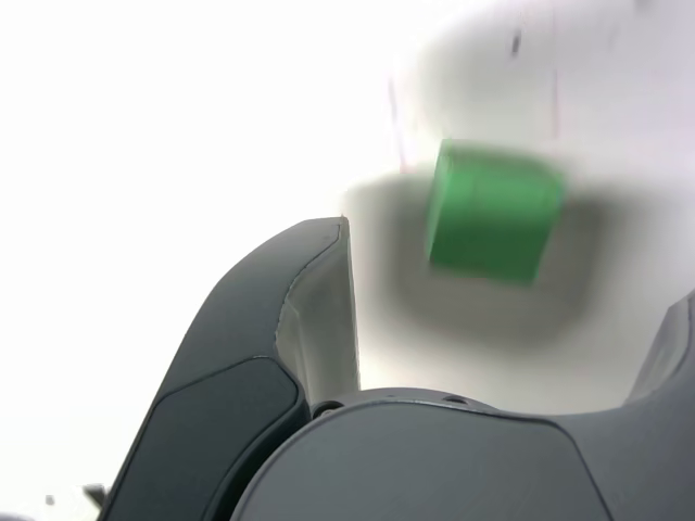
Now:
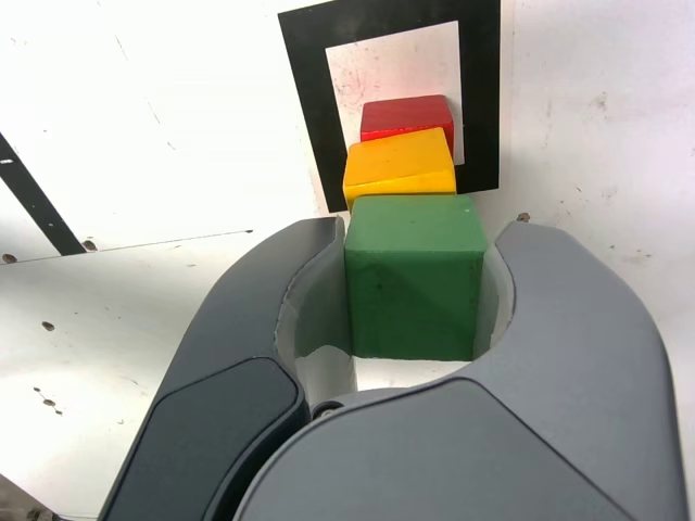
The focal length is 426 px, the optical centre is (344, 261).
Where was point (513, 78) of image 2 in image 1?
out of view
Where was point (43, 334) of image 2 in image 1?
out of view
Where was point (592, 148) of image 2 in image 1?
out of view
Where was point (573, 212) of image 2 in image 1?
out of view
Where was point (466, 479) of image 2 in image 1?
out of view
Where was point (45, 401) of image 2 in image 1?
out of view
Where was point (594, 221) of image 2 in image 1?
out of view
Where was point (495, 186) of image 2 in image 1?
out of view
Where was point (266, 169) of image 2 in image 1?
out of view
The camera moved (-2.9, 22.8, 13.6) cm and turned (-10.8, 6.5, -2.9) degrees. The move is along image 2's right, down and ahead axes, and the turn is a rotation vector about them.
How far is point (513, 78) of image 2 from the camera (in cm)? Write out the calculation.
Match in image 1: out of view, so can't triangulate
Estimated depth ≈ 20.1 cm
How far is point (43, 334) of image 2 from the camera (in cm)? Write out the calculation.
Match in image 1: out of view, so can't triangulate
Estimated depth ≈ 33.9 cm
